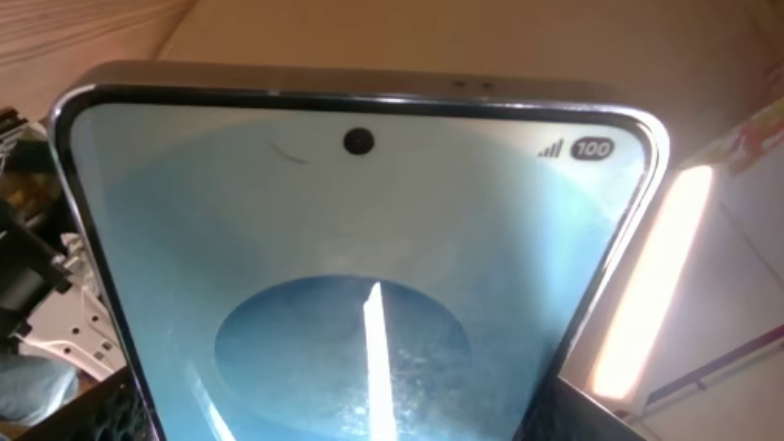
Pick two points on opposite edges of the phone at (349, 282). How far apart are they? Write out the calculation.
Physical size ≈ 7.3 cm
Opposite edges: (97, 273), (598, 292)
Apparent size = √((598 − 97)² + (292 − 273)²) = 501 px
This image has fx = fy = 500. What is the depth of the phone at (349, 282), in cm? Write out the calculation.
Distance = focal length × physical size / apparent size = 500 × 7.3 / 501 = 7.3 cm
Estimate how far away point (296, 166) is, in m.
0.063
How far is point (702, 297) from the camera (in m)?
2.330
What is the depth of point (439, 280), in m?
0.072
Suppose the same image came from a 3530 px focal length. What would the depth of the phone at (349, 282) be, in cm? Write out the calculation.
Distance = focal length × physical size / apparent size = 3530 × 7.3 / 501 = 51.4 cm
